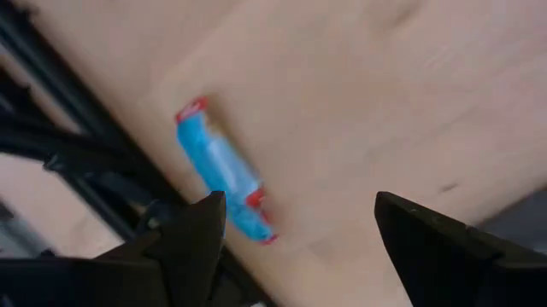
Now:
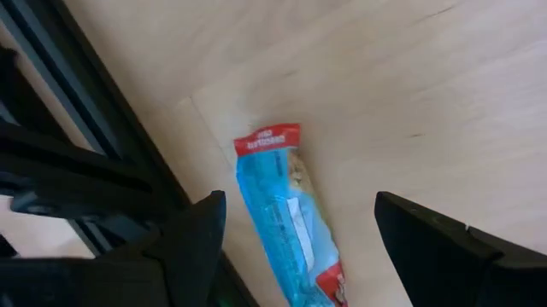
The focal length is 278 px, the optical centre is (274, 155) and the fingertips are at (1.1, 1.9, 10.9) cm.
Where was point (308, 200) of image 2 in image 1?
[223, 142]
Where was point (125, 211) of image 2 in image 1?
[112, 168]
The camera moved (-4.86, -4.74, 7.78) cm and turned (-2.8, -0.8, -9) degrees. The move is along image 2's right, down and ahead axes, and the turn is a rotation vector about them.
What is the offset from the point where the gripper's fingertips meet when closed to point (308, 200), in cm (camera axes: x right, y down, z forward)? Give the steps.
Match in image 1: (223, 142)
Lens distortion: small
Corrected for the turn = (223, 142) rotated by (2.8, 0.8, 9) degrees = (231, 121)
Parallax in y = 121 − 200 = -79 px
Pixels from centre = 121 − 155 = -34 px
Depth = (focal length × move down − pixels from centre × move ahead) ÷ parallax = (278 × (-4.74) − (-34) × 7.78) ÷ (-79) = (-1317.72 − (-264.52)) ÷ (-79) = -1053.2 ÷ (-79) = 13.3 cm
Right of the camera = (x − centre x) × depth ÷ focal length = (308 − 274) × 13.3 ÷ 278 = 1.6 cm
Down from the camera = (y − centre y) × depth ÷ focal length = (200 − 155) × 13.3 ÷ 278 = 2.2 cm
Offset = (right, down, depth) − fingertips = (1.6, 2.2, 13.3) − (1.1, 1.9, 10.9) = (0.5, 0.3, 2.4) cm
Between the fingers? no
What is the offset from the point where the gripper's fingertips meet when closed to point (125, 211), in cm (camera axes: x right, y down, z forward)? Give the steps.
Match in image 1: (112, 168)
Lens distortion: small
Corrected for the turn = (112, 168) rotated by (2.8, 0.8, 9) degrees = (118, 129)
Parallax in y = 129 − 211 = -82 px
Pixels from centre = 129 − 155 = -26 px
Depth = (focal length × move down − pixels from centre × move ahead) ÷ parallax = (278 × (-4.74) − (-26) × 7.78) ÷ (-82) = (-1317.72 − (-202.28)) ÷ (-82) = -1115.44 ÷ (-82) = 13.6 cm
Right of the camera = (x − centre x) × depth ÷ focal length = (125 − 274) × 13.6 ÷ 278 = -7.3 cm
Down from the camera = (y − centre y) × depth ÷ focal length = (211 − 155) × 13.6 ÷ 278 = 2.7 cm
Offset = (right, down, depth) − fingertips = (-7.3, 2.7, 13.6) − (1.1, 1.9, 10.9) = (-8.4, 0.8, 2.7) cm
Between the fingers? no
